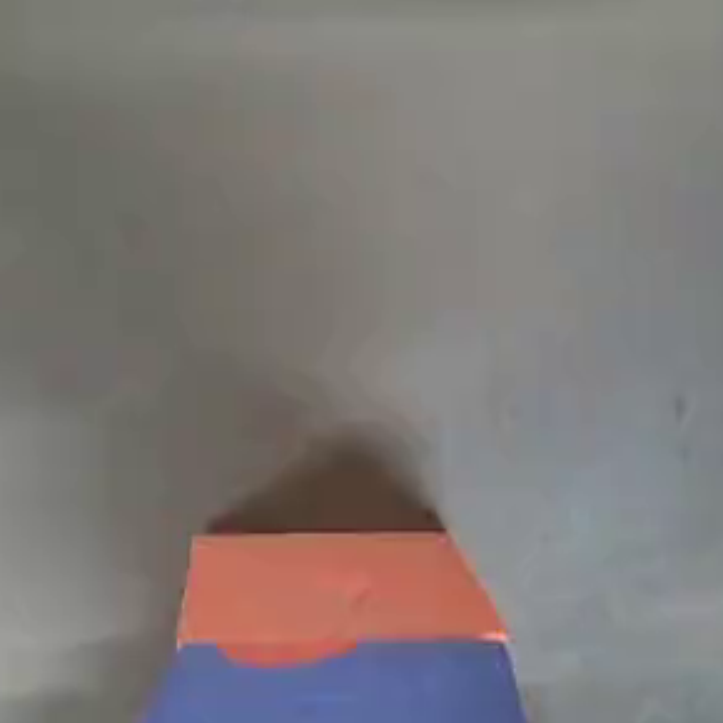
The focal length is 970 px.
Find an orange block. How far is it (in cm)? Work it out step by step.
Location: (282, 599)
Edges: (185, 600), (486, 595)
Apparent span = √((486 - 185)² + (600 - 595)²) = 301 px
Physical span ≈ 6.0 cm
Distance from the camera = focal length · physical span / apparent span = 970 · 6.0 / 301 = 19.3 cm
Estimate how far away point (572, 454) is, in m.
0.235
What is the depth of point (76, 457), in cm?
22.4
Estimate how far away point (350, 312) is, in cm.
22.1
